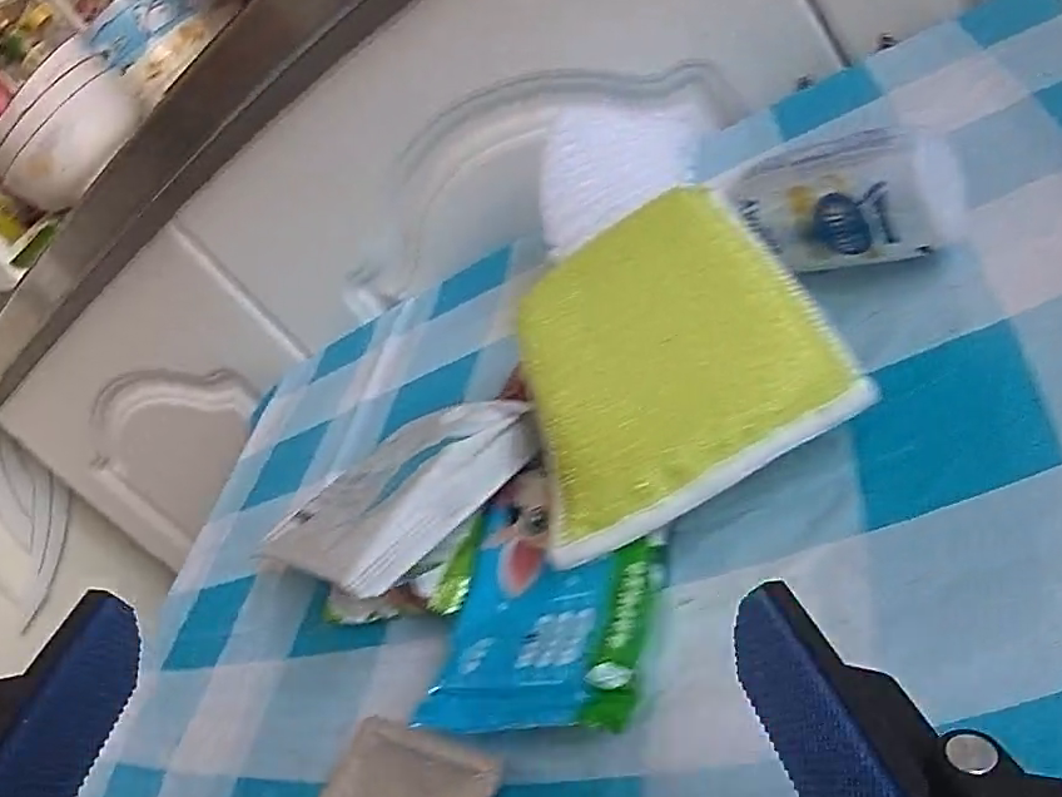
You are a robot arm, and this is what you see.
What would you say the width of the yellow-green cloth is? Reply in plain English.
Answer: My estimate is 84 mm.
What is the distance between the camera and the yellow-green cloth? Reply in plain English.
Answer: Depth: 203 mm.
